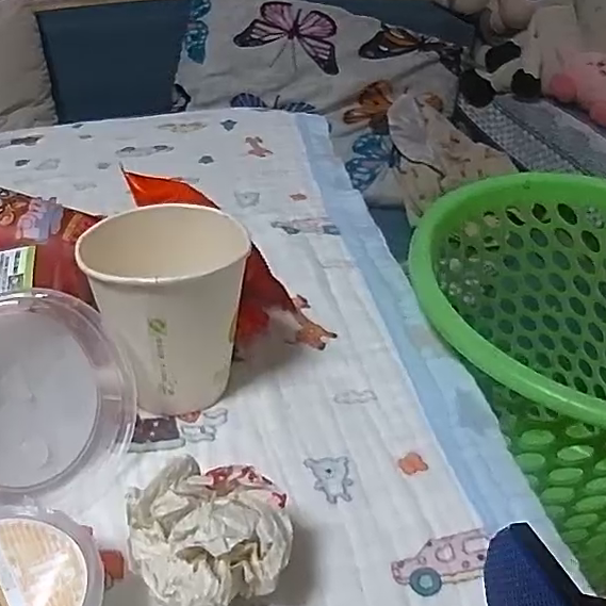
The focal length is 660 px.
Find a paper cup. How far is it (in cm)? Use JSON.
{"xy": [175, 336], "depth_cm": 28.3}
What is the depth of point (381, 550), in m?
0.25
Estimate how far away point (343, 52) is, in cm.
123.1
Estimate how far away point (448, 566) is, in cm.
24.0
